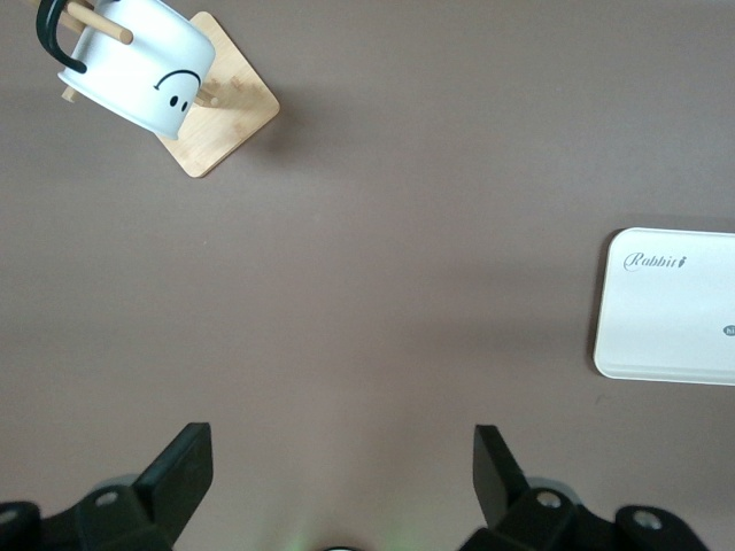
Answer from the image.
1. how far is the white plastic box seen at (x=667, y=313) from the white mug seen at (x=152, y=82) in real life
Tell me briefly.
Around 699 mm, point to point.
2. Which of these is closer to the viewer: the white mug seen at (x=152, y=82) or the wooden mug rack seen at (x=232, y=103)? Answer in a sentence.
The white mug is closer to the camera.
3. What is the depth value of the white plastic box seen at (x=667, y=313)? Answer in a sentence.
It's roughly 641 mm from the lens.
